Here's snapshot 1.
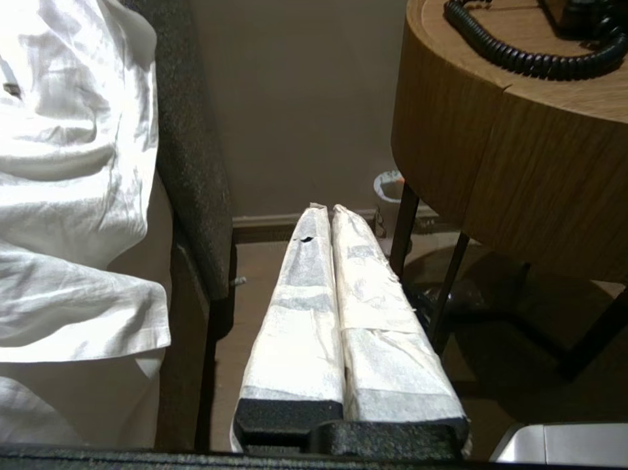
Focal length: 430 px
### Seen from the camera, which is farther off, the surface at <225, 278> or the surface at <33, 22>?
the surface at <225, 278>

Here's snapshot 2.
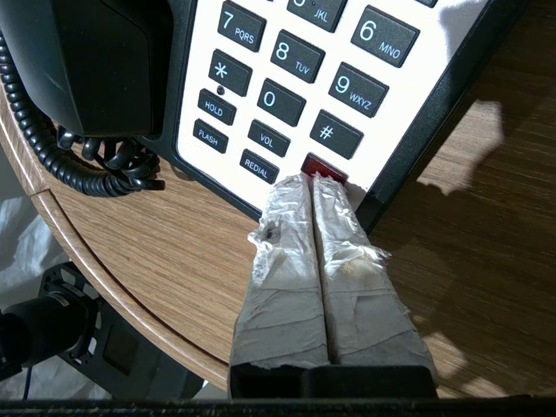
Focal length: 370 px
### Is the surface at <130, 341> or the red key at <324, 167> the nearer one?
the red key at <324, 167>

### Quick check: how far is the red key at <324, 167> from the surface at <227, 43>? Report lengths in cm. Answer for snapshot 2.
4.8 cm

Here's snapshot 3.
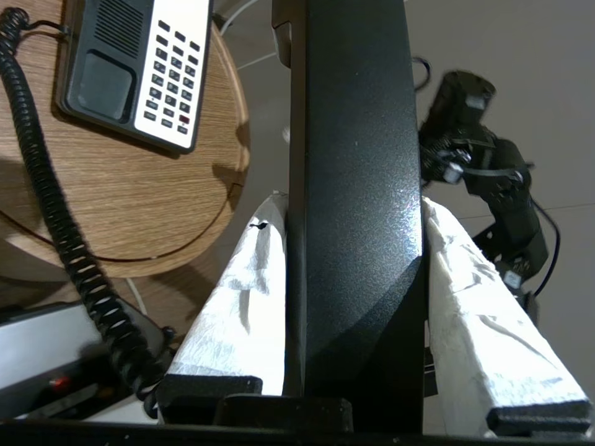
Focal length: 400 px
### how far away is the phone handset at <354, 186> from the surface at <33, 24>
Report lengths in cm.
42.7 cm

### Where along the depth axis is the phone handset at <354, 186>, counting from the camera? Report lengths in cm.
10.6 cm

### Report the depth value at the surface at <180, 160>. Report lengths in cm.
52.8 cm

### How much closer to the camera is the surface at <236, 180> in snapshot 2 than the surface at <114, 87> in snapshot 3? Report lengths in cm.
28.5 cm

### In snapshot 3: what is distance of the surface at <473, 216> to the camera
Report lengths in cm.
88.4 cm

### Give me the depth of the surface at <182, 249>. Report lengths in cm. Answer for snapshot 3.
51.4 cm

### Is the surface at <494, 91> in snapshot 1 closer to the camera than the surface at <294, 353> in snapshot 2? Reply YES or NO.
NO

